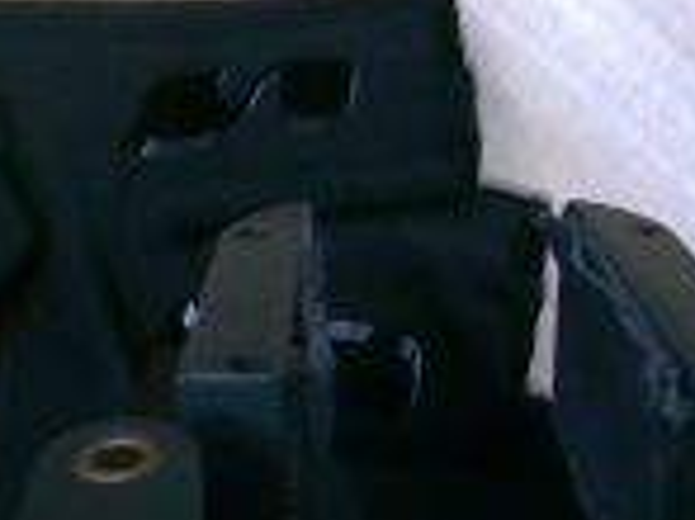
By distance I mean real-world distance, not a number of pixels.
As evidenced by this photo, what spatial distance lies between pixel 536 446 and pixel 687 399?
3.2 cm

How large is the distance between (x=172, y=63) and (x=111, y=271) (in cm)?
3.4

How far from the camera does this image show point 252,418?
0.235 feet

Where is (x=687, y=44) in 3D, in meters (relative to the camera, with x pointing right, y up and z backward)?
(0.048, 0.030, -0.142)

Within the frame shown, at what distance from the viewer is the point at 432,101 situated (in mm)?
126

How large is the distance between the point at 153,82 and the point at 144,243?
0.094 ft

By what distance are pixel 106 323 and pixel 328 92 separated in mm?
40

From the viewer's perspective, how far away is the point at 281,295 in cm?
8.3

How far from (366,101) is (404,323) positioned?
0.032 m

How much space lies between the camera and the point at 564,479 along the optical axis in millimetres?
100

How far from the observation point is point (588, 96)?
5.59 inches

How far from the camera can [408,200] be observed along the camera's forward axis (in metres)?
0.116

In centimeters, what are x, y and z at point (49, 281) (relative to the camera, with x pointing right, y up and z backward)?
(-3.7, -0.3, -13.0)

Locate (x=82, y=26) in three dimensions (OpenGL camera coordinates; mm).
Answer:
(-37, 33, -143)

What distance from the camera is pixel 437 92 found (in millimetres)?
129

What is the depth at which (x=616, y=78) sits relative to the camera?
0.142m

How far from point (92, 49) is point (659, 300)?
0.297ft

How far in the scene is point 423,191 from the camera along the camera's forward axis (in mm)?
116
